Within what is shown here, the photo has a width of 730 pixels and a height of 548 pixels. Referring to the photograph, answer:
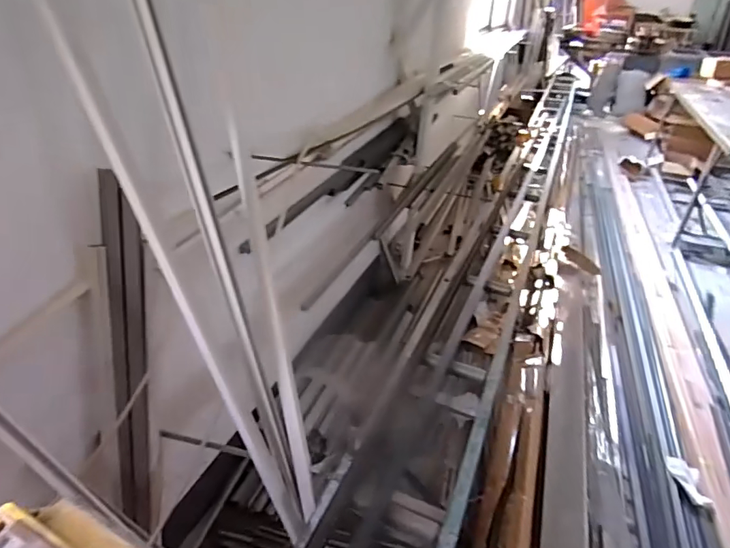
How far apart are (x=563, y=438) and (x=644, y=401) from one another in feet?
1.96

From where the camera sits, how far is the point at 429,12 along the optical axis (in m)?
2.06

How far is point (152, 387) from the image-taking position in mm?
930

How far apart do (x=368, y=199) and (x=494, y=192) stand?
2.147ft

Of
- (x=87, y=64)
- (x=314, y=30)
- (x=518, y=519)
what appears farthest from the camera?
(x=314, y=30)

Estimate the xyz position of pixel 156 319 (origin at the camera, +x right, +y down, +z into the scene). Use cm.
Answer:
(-39.9, 8.8, 90.2)

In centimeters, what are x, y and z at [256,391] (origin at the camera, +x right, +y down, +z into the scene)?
(-19.9, 21.5, 86.7)

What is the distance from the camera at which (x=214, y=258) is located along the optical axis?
2.551 ft

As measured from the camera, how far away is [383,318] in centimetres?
252.9

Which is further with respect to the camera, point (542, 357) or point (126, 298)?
point (542, 357)

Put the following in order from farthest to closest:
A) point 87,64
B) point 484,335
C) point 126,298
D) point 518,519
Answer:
point 484,335 → point 518,519 → point 126,298 → point 87,64

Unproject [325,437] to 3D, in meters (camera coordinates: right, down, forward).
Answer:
(-0.137, 0.572, 1.655)

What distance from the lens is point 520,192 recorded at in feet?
7.89

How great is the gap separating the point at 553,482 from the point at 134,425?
57.52 inches

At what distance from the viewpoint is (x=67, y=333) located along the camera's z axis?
34.05 inches

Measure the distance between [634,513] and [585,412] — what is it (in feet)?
1.63

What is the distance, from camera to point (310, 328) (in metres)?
2.08

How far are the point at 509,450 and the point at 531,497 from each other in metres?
0.22

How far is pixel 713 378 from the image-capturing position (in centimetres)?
238.7

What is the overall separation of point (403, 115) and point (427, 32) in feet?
1.76

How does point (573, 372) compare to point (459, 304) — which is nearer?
point (459, 304)

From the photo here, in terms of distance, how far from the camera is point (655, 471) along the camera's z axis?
186.2 cm

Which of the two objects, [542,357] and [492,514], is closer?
[492,514]
